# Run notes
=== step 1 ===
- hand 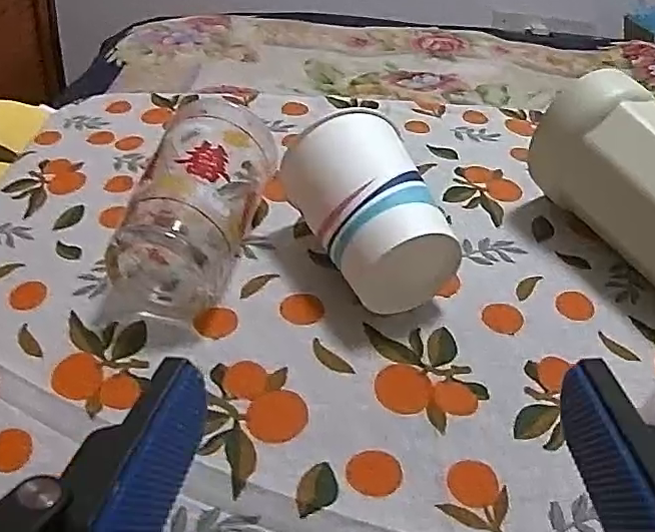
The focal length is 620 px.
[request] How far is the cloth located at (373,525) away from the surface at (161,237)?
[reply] Somewhere around 14.2 cm.
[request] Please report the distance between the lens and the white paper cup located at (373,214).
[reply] That's 26.7 cm.
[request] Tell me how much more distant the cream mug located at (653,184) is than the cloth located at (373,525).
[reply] By about 7.1 cm.
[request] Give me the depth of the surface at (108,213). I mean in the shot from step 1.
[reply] Approximately 34.2 cm.
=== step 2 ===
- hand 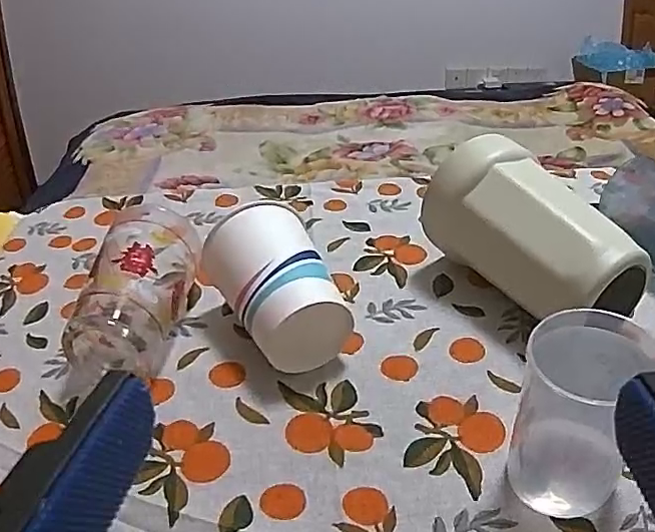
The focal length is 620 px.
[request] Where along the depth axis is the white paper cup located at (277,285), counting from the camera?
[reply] Approximately 32.3 cm.
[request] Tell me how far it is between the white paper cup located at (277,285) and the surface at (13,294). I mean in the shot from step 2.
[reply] About 22.0 cm apart.
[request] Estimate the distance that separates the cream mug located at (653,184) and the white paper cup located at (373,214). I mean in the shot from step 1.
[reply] 14.4 cm
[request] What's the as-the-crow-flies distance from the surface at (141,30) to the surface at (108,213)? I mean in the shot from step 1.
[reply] Close to 115.7 cm.
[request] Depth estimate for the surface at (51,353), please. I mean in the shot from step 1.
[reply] The camera is 25.9 cm from the surface at (51,353).
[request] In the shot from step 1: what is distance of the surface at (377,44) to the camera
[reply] Somewhere near 133.2 cm.
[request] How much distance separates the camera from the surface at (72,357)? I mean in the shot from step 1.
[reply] I'd estimate 25.8 cm.
